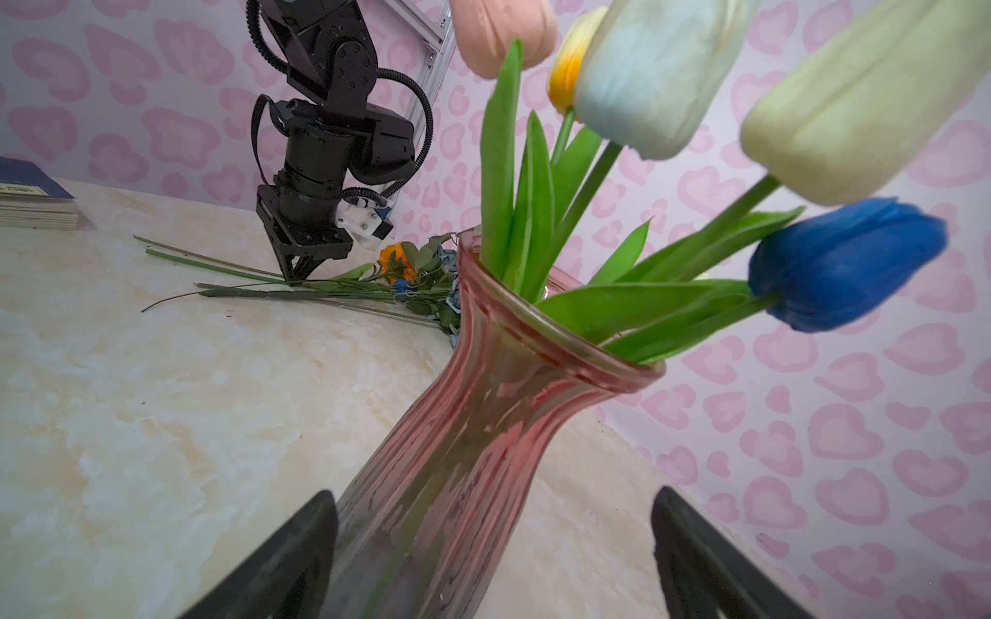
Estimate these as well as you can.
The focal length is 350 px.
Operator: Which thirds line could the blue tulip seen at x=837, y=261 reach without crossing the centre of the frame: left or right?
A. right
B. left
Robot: A.
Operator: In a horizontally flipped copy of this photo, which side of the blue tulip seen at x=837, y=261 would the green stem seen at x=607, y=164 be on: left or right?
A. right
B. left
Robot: A.
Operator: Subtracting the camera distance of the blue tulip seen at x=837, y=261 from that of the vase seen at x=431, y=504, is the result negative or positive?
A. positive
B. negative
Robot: A.
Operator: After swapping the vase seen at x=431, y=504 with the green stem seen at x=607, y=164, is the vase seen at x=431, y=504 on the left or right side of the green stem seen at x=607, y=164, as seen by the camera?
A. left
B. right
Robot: B.
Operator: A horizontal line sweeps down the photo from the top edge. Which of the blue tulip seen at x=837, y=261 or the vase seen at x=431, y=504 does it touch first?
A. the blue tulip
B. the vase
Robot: A.
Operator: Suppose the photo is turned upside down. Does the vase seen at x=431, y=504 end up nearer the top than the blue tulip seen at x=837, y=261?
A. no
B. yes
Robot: B.
